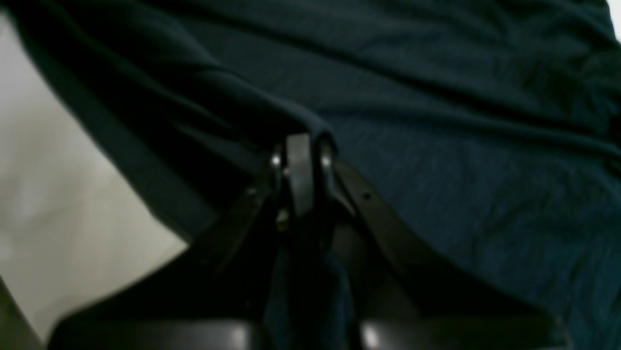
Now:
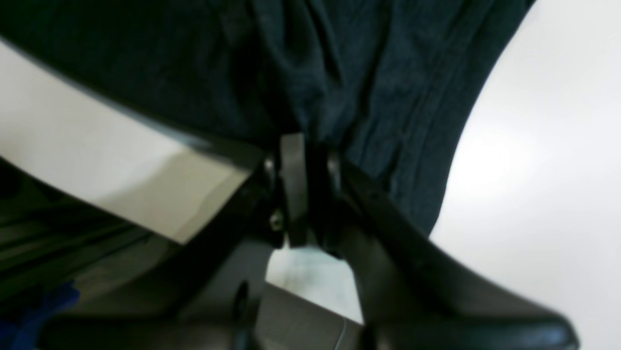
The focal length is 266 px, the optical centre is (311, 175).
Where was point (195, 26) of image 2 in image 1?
out of view
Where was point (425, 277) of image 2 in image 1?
on the gripper
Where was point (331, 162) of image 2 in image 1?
on the gripper
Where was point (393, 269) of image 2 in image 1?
on the gripper
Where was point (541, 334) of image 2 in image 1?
on the gripper
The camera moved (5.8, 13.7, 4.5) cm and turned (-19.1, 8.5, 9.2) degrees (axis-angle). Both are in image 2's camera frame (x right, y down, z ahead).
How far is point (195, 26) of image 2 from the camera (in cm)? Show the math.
In image 1: out of view, so can't triangulate
Depth ≈ 12.0 cm
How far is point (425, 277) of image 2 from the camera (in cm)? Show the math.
In image 1: it moves with the camera, so can't triangulate
Depth ≈ 5.3 cm
